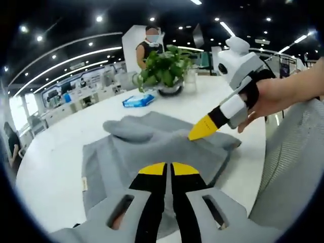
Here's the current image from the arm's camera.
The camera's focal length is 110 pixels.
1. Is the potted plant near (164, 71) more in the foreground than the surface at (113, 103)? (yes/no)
Yes
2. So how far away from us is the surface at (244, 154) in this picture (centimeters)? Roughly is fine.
18 centimeters
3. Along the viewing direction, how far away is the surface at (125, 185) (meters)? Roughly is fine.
0.16 meters
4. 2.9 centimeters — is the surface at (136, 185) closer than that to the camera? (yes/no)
No
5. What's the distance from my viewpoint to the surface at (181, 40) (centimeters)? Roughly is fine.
428 centimeters
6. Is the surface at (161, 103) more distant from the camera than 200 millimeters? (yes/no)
Yes
